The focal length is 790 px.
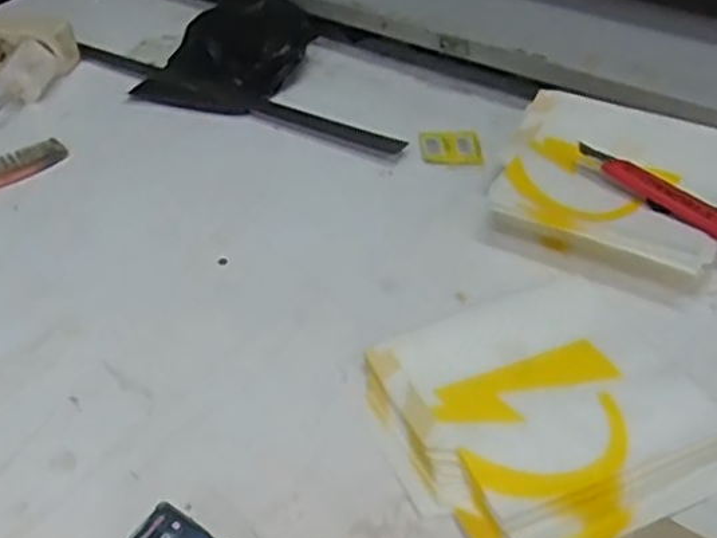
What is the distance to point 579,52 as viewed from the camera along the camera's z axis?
802 mm

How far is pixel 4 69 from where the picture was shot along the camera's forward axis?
0.878 meters

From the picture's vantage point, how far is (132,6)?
3.440 feet

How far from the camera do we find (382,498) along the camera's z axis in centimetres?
50.7

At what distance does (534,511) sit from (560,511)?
0.054 ft

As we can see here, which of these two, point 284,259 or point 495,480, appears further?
point 284,259

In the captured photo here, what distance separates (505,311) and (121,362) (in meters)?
0.301

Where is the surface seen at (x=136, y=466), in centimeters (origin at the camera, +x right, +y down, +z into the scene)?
(-15.0, 13.3, 53.4)

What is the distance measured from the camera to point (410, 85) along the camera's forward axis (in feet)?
2.956

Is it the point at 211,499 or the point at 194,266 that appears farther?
the point at 194,266

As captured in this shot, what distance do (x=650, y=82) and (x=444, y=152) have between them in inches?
8.56

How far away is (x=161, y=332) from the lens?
24.81 inches

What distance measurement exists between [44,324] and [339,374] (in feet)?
0.828

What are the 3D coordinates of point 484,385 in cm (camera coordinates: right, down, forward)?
(8.9, 8.3, 55.9)

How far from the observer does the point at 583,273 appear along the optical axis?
2.136ft

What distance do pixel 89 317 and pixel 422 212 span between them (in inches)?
11.92

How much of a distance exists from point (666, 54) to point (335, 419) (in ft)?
1.640

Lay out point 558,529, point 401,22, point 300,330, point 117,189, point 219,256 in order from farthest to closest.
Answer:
point 401,22 → point 117,189 → point 219,256 → point 300,330 → point 558,529

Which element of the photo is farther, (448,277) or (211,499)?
(448,277)

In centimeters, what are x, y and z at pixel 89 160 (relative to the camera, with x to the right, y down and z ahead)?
(-27.2, -11.0, 80.4)

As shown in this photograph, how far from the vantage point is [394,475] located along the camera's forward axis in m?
0.516

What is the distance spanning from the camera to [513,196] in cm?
66.3

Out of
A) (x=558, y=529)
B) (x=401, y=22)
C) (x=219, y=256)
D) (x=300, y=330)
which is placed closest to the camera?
(x=558, y=529)
